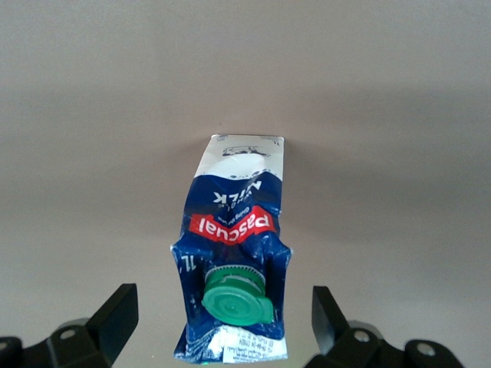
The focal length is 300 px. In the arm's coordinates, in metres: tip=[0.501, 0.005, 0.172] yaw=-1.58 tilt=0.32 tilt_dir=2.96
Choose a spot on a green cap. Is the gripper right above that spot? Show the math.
Green cap: pixel (234, 299)
Where the gripper would land: (227, 293)
Offset right in the image ≈ 0.006 m
Offset up in the image ≈ 0.016 m (measured in the arm's xy plane; from this camera angle, the point appears below the landing spot)
Image right, in the arm's axes = (cos(yaw), sin(yaw)) = (cos(-1.58), sin(-1.58)) = (-0.009, -1.000)
Image up, in the arm's axes = (-sin(yaw), cos(yaw)) = (1.000, -0.009)
Move = offset right × image right + offset up × image up = 0.006 × (-0.009, -1.000) + 0.016 × (1.000, -0.009) = (0.016, -0.006) m
Goal = tip + move = (0.501, 0.005) + (0.016, -0.006) = (0.517, -0.001) m
Distance to move = √(0.016² + (-0.006)²) = 0.017 m
Lined up (within 0.02 m)? 0.017 < 0.02, so yes
